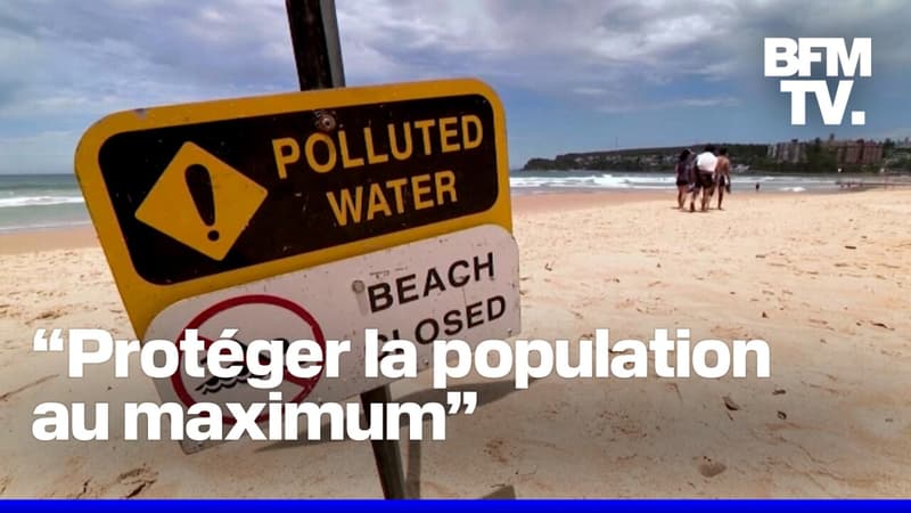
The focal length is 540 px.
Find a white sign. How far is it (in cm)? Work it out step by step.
Location: (347, 310)
Edges: (156, 382), (515, 273)
Span in pixels = √((515 - 156)² + (382 - 273)²) = 375 px
Physical span ≈ 54.0 cm
Depth = focal length × physical span / span in pixels = 540 × 54.0 / 375 = 77.8 cm
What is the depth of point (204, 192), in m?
0.667
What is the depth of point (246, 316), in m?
0.709
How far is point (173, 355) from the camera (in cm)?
69.5
